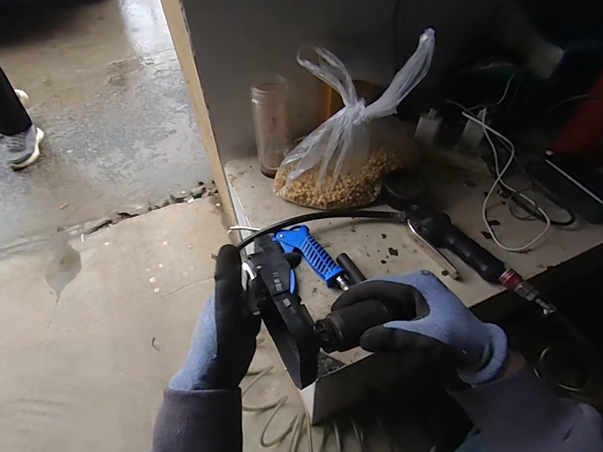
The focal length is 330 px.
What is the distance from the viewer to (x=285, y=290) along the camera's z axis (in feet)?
0.914

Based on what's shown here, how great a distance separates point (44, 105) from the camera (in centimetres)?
163.1

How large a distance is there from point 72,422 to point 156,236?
543 mm

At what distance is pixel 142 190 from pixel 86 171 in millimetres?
290

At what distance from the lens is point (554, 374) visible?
641 mm

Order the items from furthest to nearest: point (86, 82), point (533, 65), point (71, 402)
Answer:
point (86, 82)
point (71, 402)
point (533, 65)

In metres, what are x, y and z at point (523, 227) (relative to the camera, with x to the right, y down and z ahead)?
(0.379, 0.003, 0.556)

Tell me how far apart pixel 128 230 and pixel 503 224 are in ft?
3.569

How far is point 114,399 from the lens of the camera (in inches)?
31.74

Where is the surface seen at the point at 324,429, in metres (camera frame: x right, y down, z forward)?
(0.052, 0.463, 0.744)

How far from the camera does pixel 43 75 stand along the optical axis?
70.08 inches

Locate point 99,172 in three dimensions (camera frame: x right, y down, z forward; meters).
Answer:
(-0.830, -0.219, 1.342)

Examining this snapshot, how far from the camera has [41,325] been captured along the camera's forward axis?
91.4 centimetres

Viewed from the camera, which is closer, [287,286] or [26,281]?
[287,286]

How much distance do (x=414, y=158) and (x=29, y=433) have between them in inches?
41.49

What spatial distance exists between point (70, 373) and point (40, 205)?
72.7 cm

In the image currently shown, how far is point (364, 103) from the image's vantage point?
0.483m

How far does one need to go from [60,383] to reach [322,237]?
31.53 inches

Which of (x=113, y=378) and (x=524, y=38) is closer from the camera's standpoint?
(x=524, y=38)

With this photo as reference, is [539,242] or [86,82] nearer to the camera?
[539,242]

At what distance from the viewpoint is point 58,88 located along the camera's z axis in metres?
1.713

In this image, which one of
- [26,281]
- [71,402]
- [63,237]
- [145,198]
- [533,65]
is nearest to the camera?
[533,65]

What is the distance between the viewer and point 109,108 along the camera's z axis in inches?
63.76
